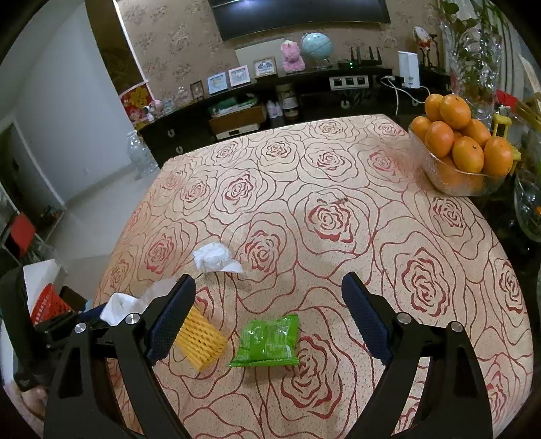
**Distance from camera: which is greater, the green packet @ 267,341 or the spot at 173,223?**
the spot at 173,223

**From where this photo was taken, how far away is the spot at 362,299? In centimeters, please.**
~8.7 cm

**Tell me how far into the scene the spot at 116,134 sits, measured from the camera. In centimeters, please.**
~158.8 cm

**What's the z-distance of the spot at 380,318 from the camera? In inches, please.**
~2.8 in

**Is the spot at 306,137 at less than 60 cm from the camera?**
yes

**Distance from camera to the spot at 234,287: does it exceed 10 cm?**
yes

